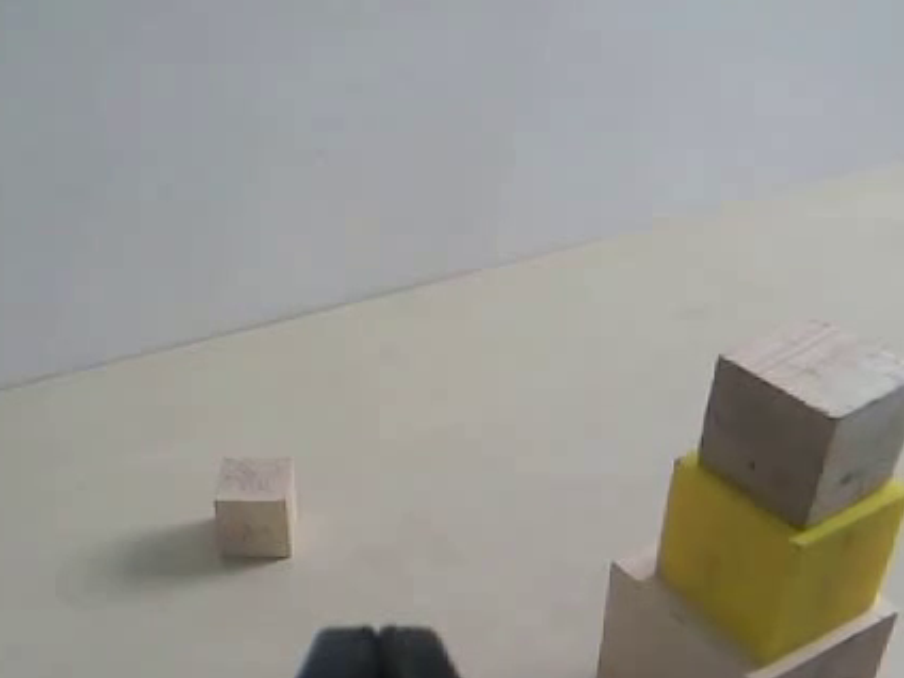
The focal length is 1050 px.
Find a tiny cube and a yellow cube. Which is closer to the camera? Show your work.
Tiny cube: pixel (254, 499), depth ~ 55.1 cm
Yellow cube: pixel (770, 580), depth ~ 37.9 cm
Depths: 37.9 < 55.1
Answer: yellow cube
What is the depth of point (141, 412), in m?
0.693
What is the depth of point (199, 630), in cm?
52.8
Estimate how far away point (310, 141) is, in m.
0.726
